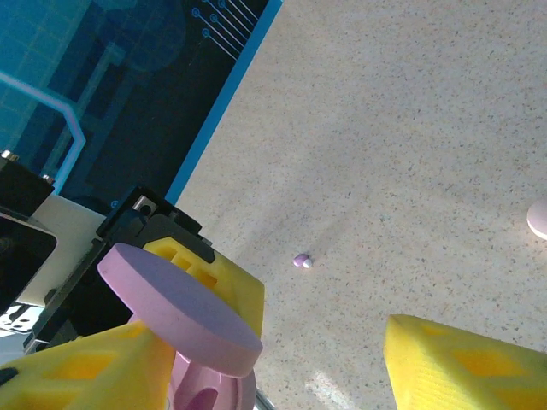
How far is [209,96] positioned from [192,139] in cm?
10.9

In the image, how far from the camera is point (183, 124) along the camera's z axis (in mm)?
776

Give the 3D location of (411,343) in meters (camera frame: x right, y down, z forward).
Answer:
(0.031, 0.031, 0.076)

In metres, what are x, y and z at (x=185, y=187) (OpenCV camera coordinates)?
(-0.197, -0.046, 0.741)

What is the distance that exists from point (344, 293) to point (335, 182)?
160 mm

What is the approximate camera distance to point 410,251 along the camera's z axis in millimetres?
389

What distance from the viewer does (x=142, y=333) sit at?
0.078 metres

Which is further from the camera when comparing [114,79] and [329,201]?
[114,79]

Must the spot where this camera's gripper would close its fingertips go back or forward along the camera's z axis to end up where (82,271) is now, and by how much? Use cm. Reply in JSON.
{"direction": "forward", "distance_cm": 6.1}

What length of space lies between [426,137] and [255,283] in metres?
0.365

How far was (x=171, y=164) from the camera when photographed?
2.593 feet

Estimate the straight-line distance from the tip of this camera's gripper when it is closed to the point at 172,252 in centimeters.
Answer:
6.9

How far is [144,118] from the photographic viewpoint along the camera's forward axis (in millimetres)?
717

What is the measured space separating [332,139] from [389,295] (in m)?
0.250

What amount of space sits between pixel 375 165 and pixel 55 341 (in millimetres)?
408

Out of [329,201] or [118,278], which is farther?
[329,201]

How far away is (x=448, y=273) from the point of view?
1.167 feet

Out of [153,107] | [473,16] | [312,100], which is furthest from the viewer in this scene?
[153,107]

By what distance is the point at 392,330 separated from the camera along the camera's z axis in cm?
8.7

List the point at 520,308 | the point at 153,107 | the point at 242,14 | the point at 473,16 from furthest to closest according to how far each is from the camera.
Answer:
the point at 242,14 → the point at 153,107 → the point at 473,16 → the point at 520,308

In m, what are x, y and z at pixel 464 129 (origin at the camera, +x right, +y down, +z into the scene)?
(0.227, -0.094, 0.396)

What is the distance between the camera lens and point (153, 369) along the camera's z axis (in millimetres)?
79

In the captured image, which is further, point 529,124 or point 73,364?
point 529,124

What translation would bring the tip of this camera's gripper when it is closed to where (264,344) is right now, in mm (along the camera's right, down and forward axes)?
(-16, 158, 379)

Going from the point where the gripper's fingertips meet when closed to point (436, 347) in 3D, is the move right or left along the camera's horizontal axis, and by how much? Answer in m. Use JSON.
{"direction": "right", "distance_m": 0.033}

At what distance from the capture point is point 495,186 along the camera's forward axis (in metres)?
0.355

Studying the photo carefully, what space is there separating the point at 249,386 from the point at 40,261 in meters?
0.098
